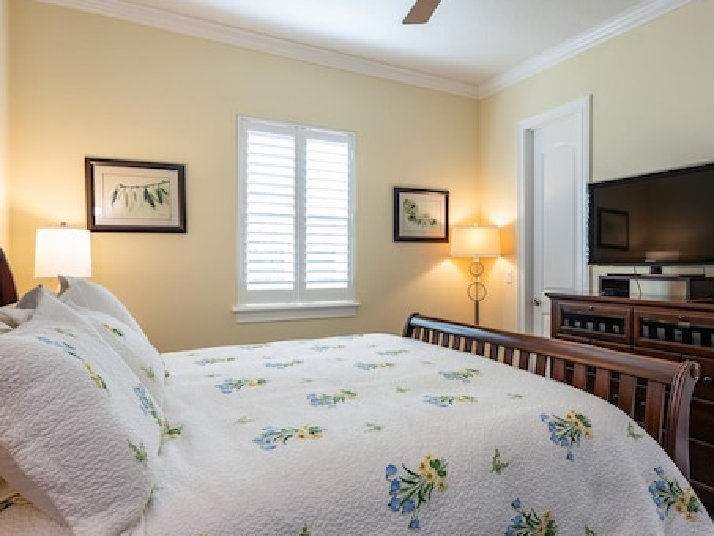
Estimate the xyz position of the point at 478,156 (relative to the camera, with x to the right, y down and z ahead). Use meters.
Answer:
(1.16, -1.05, 4.56)

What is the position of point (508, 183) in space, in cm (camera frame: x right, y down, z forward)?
(133, -74, 419)

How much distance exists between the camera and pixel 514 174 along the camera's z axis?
4119 millimetres

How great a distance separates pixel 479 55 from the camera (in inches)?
150

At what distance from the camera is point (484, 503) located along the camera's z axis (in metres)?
1.18

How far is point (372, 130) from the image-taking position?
4100mm

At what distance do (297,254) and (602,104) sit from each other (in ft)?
8.14

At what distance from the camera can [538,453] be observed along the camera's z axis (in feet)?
4.18

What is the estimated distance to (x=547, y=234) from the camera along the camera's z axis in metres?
3.89

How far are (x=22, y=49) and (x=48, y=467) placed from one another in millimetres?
3096

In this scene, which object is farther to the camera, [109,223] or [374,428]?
[109,223]

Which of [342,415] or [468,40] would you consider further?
[468,40]

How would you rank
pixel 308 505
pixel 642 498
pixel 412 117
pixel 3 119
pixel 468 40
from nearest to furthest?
pixel 308 505 → pixel 642 498 → pixel 3 119 → pixel 468 40 → pixel 412 117

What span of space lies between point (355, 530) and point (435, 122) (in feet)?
12.7

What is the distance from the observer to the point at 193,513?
1.00 metres

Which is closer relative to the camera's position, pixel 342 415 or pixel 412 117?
pixel 342 415

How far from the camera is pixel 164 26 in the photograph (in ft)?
11.3

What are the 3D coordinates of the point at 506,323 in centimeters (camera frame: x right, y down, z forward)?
(133, 49, 424)

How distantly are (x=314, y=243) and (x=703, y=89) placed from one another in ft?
9.16

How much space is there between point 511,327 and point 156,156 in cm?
302

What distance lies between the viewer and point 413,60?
156 inches

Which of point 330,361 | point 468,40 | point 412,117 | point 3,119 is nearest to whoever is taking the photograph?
point 330,361

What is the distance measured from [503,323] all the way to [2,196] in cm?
362
